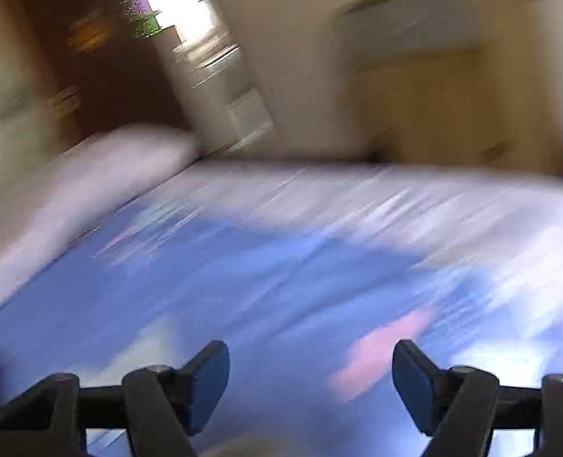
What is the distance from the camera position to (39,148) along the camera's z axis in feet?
6.240

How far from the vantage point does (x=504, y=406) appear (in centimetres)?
7.8

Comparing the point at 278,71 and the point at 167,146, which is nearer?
the point at 167,146

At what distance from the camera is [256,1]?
1.688 metres

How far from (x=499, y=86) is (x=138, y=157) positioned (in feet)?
2.645

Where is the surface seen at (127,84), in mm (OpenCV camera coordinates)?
(-887, -828, 2317)

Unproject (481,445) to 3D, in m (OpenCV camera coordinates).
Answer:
(0.032, 0.035, 0.060)

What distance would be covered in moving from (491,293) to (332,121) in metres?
1.595

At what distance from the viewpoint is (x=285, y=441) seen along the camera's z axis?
30.4 cm

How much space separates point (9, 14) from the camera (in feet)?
5.545

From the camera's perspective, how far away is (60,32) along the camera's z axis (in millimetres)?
2006

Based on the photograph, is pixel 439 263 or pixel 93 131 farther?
pixel 93 131

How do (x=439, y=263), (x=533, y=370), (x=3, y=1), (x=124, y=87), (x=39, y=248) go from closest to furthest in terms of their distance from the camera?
1. (x=533, y=370)
2. (x=439, y=263)
3. (x=39, y=248)
4. (x=3, y=1)
5. (x=124, y=87)

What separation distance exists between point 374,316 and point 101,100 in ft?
7.491

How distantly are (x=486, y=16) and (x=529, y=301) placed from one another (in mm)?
690

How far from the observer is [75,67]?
2102 mm

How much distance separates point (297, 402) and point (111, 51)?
243.7cm

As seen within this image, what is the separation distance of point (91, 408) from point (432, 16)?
3.173 feet

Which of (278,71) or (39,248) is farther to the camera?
(278,71)

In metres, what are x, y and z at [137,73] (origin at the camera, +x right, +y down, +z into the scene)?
(-0.847, -0.906, 2.352)

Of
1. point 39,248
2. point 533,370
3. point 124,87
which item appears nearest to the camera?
point 533,370

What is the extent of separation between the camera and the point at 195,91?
2597 mm

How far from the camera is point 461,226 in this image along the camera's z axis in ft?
1.360
